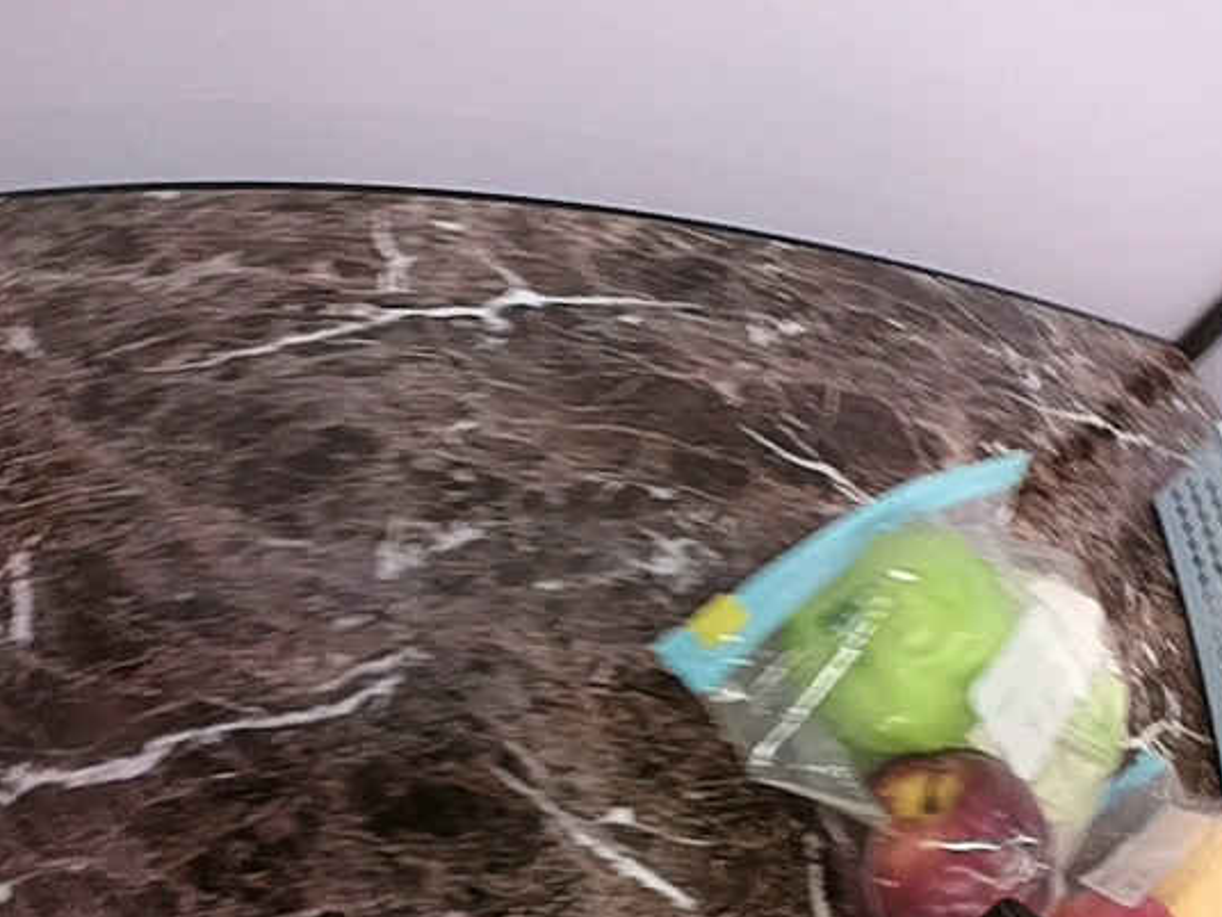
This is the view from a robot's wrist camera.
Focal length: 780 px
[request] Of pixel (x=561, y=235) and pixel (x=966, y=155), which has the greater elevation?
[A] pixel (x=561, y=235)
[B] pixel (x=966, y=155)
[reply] B
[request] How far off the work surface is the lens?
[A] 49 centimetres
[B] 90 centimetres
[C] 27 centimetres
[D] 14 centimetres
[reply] C
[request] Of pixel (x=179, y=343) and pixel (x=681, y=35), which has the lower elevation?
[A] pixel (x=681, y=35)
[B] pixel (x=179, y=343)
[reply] B
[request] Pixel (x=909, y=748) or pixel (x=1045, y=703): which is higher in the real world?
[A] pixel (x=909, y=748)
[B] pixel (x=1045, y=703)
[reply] B
